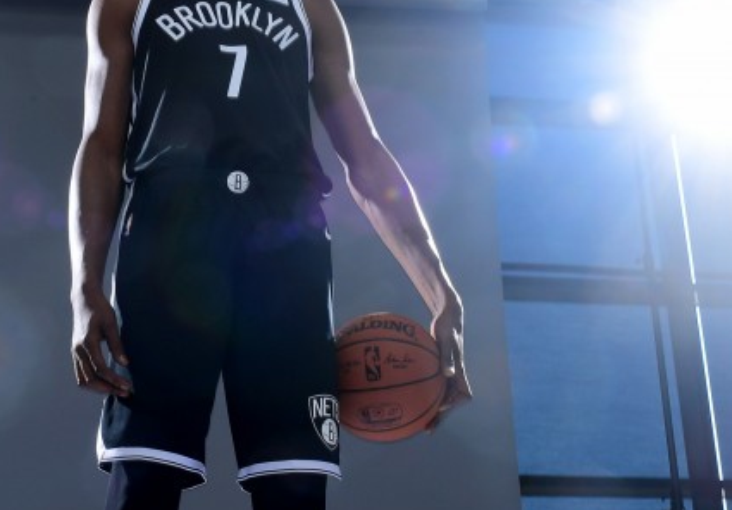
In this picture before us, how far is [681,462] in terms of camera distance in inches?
163

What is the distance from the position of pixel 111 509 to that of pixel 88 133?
1.87 feet

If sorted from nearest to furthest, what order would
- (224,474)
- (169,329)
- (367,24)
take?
1. (169,329)
2. (224,474)
3. (367,24)

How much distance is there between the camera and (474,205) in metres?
3.05

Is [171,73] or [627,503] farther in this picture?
[627,503]

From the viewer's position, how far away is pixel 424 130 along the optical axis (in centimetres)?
314

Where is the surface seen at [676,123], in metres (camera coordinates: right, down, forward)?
(1.09, -0.46, 4.02)

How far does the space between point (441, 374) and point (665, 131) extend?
2648 millimetres

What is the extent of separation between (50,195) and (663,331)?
2511 mm

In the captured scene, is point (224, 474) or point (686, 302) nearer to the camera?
point (224, 474)

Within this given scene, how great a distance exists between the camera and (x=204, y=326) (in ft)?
4.71

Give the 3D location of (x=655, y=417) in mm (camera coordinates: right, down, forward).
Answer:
(1206, 701, 4650)

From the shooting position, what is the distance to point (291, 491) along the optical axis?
1.40 m

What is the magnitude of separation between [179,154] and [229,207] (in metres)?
0.11

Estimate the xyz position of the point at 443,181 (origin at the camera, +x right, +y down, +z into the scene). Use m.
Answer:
(0.21, -0.20, 3.06)

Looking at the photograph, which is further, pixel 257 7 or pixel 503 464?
pixel 503 464

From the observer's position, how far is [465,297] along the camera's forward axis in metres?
2.95

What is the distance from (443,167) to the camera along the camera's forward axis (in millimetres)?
3078

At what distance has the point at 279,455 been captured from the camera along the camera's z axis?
141 cm

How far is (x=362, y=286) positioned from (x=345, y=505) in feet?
1.98

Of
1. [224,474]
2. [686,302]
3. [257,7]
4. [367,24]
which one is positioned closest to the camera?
[257,7]

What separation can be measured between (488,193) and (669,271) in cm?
122

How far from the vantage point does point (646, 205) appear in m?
4.20
